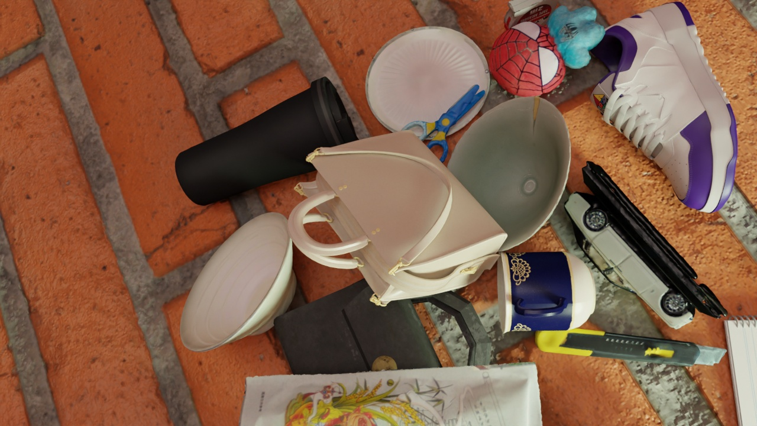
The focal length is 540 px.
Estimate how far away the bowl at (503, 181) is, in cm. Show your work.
Opposite edges: (479, 117), (545, 223)
Real span ≈ 13.9 cm
Span in pixels = √((545 - 479)² + (223 - 117)²) = 125 px
Distance from the camera = focal length · real span / span in pixels = 540 · 13.9 / 125 = 60.0 cm
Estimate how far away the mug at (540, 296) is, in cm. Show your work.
Opposite edges: (497, 291), (596, 292)
Real span ≈ 10.0 cm
Span in pixels = √((596 - 497)² + (292 - 291)²) = 99 px
Distance from the camera = focal length · real span / span in pixels = 540 · 10.0 / 99 = 54.5 cm
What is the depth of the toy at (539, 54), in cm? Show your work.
Opposite edges: (494, 42), (599, 42)
Real span ≈ 12.3 cm
Span in pixels = 599 - 494 = 105 px
Distance from the camera = focal length · real span / span in pixels = 540 · 12.3 / 105 = 63.3 cm
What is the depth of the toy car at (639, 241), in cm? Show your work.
Opposite edges: (584, 166), (721, 318)
Real span ≈ 21.4 cm
Span in pixels = √((721 - 584)² + (318 - 166)²) = 205 px
Distance from the camera = focal length · real span / span in pixels = 540 · 21.4 / 205 = 56.4 cm
